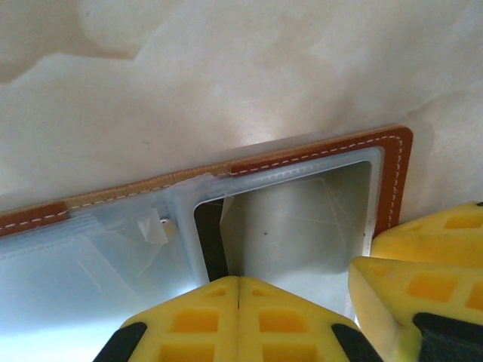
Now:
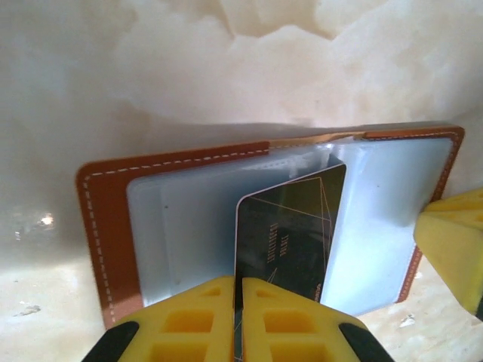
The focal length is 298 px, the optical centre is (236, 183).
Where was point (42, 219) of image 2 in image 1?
out of view
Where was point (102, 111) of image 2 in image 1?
out of view
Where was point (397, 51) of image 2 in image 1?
[258, 49]
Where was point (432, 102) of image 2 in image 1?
[353, 104]
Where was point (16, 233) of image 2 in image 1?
out of view
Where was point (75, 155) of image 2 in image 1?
out of view
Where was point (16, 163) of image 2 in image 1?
out of view
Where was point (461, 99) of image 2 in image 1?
[406, 92]
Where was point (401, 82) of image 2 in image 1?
[284, 89]
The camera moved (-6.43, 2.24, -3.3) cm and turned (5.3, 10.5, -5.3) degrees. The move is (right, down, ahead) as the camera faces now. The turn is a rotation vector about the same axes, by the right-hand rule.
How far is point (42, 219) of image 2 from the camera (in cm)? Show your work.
Same point in image 1: out of view, so can't triangulate
Estimated depth ≈ 8.8 cm
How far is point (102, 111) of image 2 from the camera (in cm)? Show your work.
Same point in image 1: out of view, so can't triangulate
Estimated depth ≈ 8.2 cm
